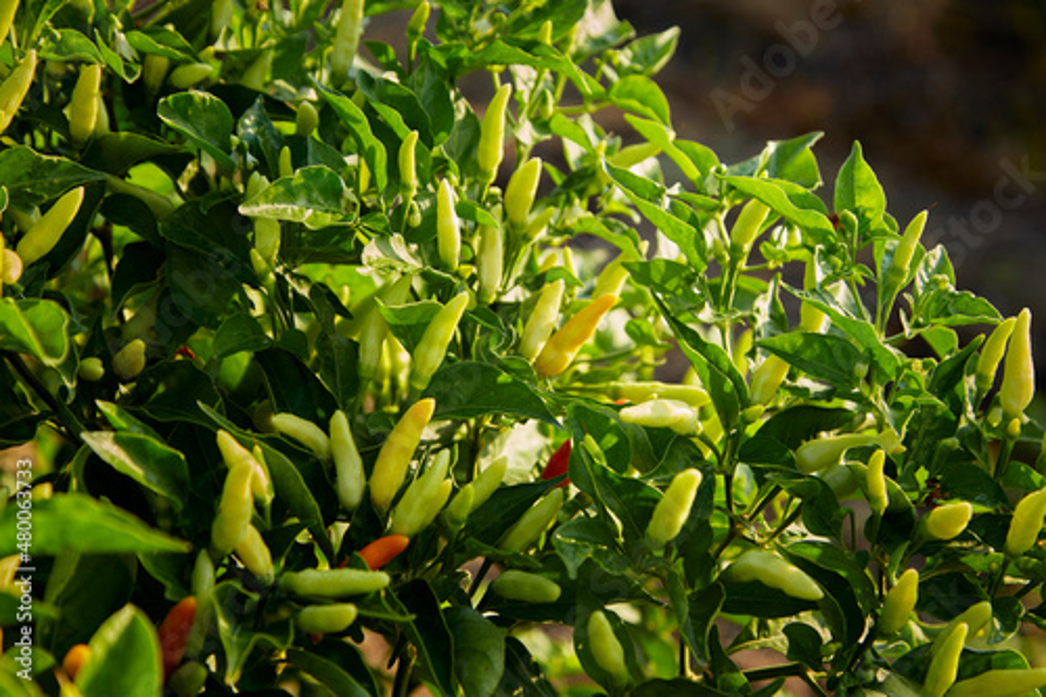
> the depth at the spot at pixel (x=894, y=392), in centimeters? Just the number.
59.8
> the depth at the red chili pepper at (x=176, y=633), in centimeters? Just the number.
51.3
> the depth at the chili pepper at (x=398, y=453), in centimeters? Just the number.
55.7
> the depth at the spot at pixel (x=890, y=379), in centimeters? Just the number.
59.5
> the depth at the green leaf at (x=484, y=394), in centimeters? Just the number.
56.3
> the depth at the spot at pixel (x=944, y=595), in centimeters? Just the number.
60.9
